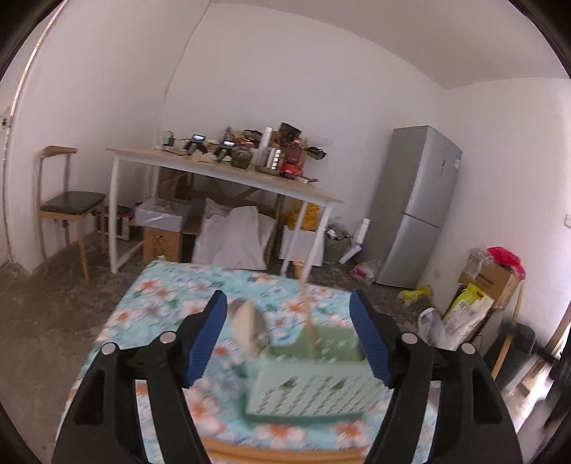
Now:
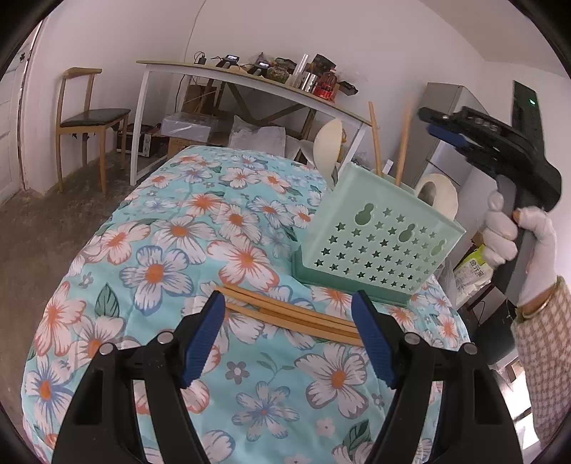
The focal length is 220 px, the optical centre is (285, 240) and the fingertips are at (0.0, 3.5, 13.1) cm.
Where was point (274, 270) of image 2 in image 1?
[221, 419]
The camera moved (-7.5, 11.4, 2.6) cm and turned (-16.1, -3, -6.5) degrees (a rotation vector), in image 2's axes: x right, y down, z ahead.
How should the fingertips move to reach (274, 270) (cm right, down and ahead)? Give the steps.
Same point in image 1: (221, 419)
Lens distortion: too large to triangulate
Depth by eye ≈ 22.2 cm
Right of the camera = (x − centre x) × depth / focal length = (274 − 285) × 22.2 / 220 = -1.1 cm
Down from the camera = (y − centre y) × depth / focal length = (270 − 240) × 22.2 / 220 = 3.0 cm
Offset = (right, down, depth) − fingertips = (-1.1, 3.0, 22.2) − (0.0, 3.5, 13.1) = (-1.1, -0.5, 9.1) cm
Is that point where the fingertips would close? no
